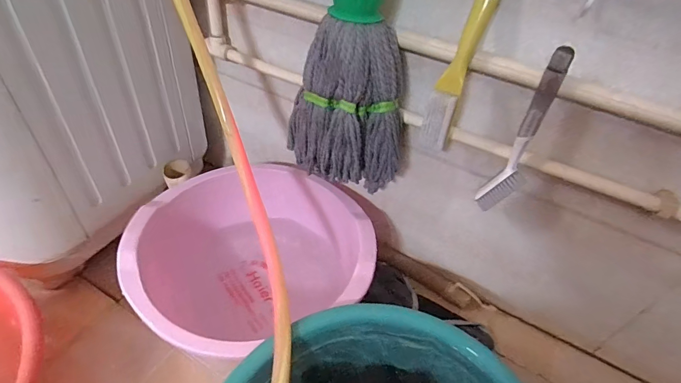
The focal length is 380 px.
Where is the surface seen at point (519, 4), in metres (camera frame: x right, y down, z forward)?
(0.216, -0.225, 0.458)

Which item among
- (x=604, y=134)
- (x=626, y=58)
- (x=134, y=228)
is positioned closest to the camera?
(x=626, y=58)

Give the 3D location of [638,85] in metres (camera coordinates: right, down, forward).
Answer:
(0.347, -0.123, 0.443)

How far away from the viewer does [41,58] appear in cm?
48.5

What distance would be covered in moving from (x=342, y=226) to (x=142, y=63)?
0.439m

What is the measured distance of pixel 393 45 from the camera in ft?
1.644

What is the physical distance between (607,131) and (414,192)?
0.313m

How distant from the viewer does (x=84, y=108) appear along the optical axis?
1.851ft

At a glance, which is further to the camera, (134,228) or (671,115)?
(134,228)

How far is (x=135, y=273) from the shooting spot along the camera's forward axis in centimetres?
56.7

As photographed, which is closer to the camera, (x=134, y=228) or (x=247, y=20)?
(x=134, y=228)

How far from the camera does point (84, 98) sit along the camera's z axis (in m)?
0.558

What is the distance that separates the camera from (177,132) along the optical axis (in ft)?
2.464

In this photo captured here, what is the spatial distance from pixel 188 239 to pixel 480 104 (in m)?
0.553

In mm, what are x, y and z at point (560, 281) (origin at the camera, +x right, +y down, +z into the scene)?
(395, 162, 683)

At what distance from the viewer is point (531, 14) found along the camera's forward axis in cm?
45.8

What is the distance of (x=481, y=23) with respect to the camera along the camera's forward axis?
0.458 m

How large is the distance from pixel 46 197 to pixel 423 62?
1.944 feet

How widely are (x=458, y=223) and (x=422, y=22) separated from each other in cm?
36.0

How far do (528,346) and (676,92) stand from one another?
50.1 centimetres

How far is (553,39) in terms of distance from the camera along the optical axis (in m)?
0.465

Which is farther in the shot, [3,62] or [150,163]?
[150,163]

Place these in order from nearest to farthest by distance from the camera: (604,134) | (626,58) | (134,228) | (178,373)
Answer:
1. (626,58)
2. (604,134)
3. (134,228)
4. (178,373)
